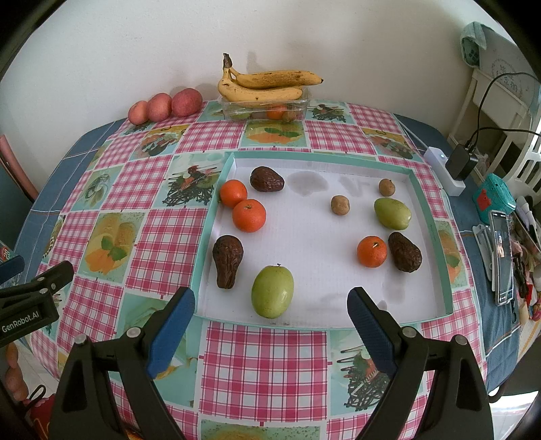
A tally swapped the sizes of the two items. Which item, the white tray at [303, 237] or the green pear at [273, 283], did it record as the large one?
[A] the white tray
[B] the green pear
Answer: B
For a product photo, which of the white tray at [303, 237] or the green pear would need the bigger light tent?
[A] the white tray
[B] the green pear
Answer: A
